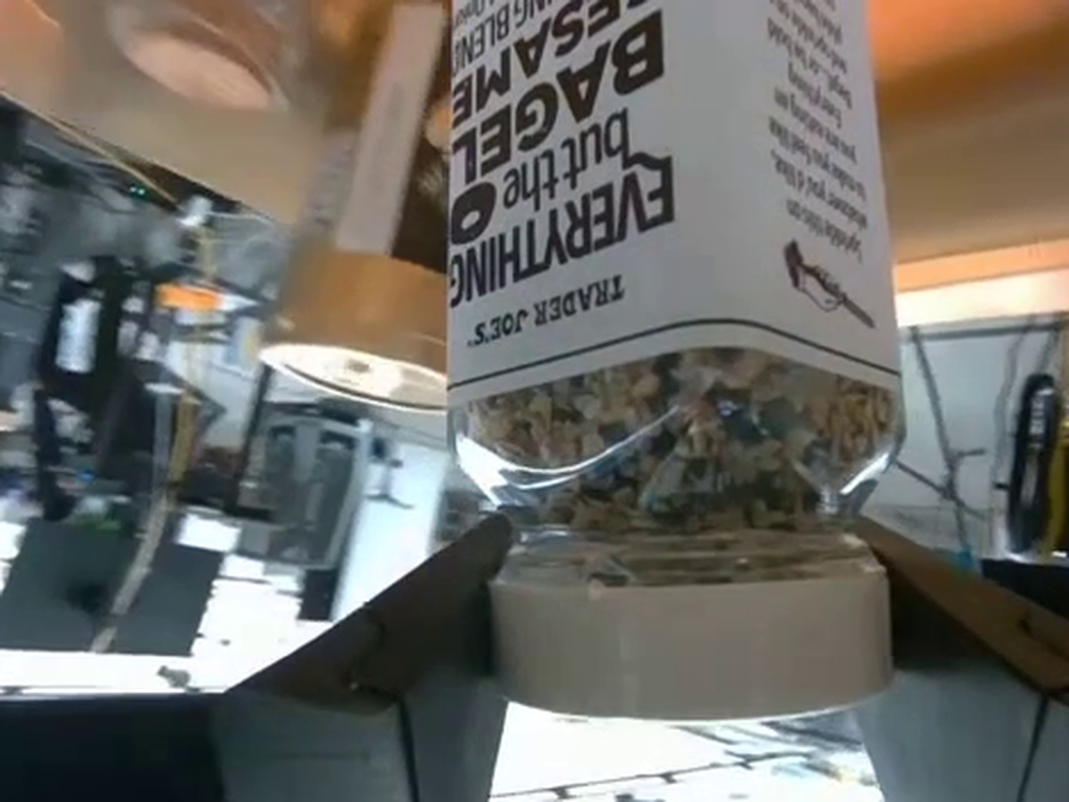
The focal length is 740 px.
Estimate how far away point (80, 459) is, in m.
2.510
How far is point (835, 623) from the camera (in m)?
0.075
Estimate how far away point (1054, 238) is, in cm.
18.7
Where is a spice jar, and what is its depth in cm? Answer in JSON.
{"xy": [675, 361], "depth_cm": 7.5}
